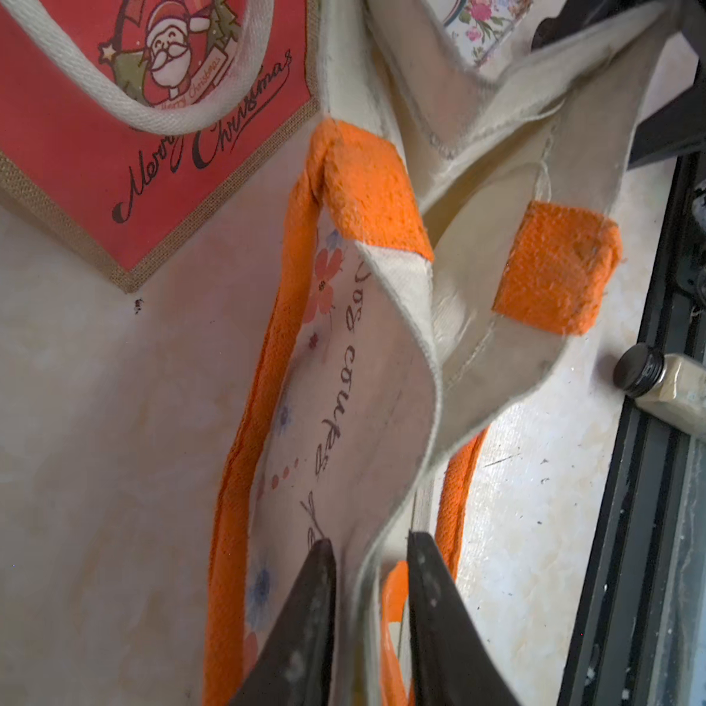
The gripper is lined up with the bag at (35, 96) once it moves 0.159 m to the left and 0.099 m up.
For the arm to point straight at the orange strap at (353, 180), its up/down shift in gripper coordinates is 0.075 m up.
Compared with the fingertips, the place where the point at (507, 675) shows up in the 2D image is lower.
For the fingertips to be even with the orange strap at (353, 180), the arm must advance 0.051 m.
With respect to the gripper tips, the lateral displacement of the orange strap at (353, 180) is 0.004 m to the left.
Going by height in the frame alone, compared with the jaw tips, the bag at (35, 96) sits higher.
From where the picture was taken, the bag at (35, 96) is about 0.189 m away.
